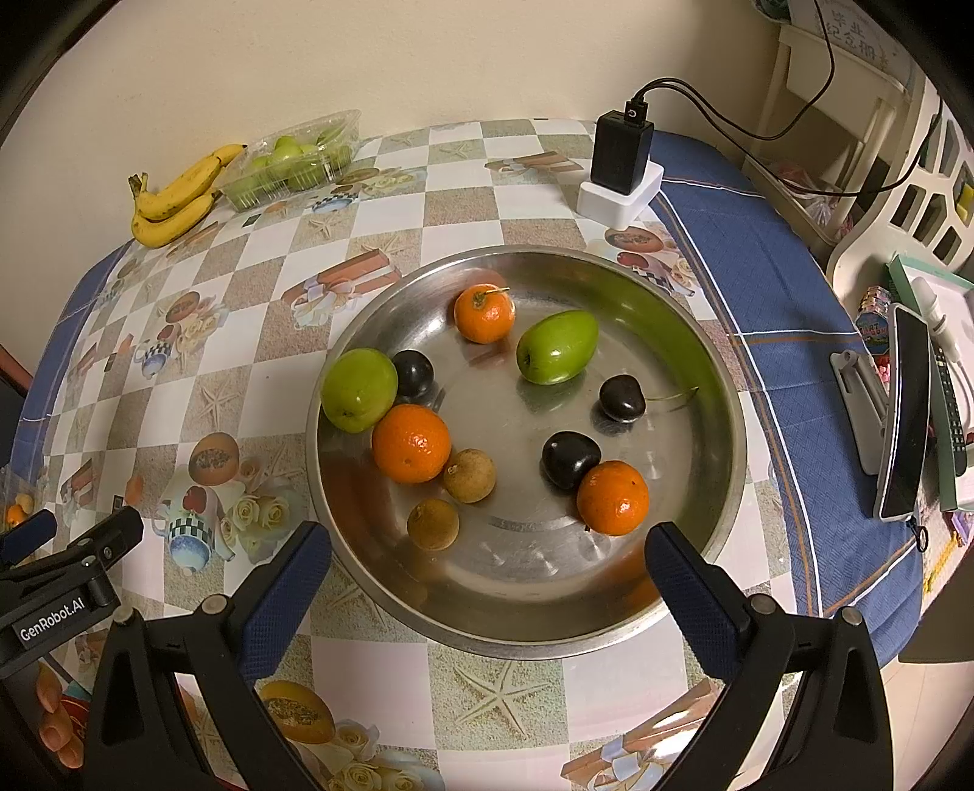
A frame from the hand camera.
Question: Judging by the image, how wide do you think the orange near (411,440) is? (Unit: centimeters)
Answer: 3.9cm

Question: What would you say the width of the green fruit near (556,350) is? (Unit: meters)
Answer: 0.049m

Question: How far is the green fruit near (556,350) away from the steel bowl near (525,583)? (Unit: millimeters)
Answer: 123mm

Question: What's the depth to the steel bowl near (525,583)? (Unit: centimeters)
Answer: 17.6cm

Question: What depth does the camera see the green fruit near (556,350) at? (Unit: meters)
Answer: 0.195m

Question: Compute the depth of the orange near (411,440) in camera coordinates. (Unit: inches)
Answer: 6.9in

